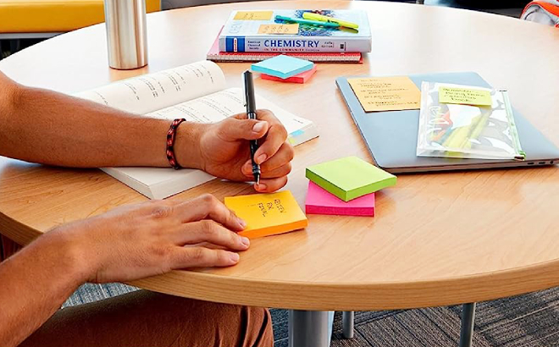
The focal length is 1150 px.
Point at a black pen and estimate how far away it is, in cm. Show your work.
Pixel: (251, 117)
Edges: (247, 70), (257, 184)
Apparent size = sqrt((257 - 247)**2 + (184 - 70)**2) = 114 px
True size ~ 13.8 cm
Depth = focal length * true size / apparent size = 1150 * 13.8 / 114 = 139.2 cm
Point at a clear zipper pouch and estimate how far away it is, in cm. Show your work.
Pixel: (467, 123)
Edges: (419, 112), (517, 135)
Apparent size = sqrt((517 - 419)**2 + (135 - 112)**2) = 101 px
True size ~ 12.9 cm
Depth = focal length * true size / apparent size = 1150 * 12.9 / 101 = 146.9 cm
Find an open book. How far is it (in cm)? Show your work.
Pixel: (188, 105)
Edges: (74, 95), (312, 122)
Apparent size = sqrt((312 - 74)**2 + (122 - 95)**2) = 240 px
True size ~ 32.1 cm
Depth = focal length * true size / apparent size = 1150 * 32.1 / 240 = 153.8 cm
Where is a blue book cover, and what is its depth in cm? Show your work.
Pixel: (299, 41)
Edges: (221, 31), (370, 33)
Apparent size = sqrt((370 - 221)**2 + (33 - 31)**2) = 149 px
True size ~ 23.4 cm
Depth = focal length * true size / apparent size = 1150 * 23.4 / 149 = 180.6 cm
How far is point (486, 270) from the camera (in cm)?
120.7
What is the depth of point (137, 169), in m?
1.403
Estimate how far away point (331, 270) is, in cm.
121.1
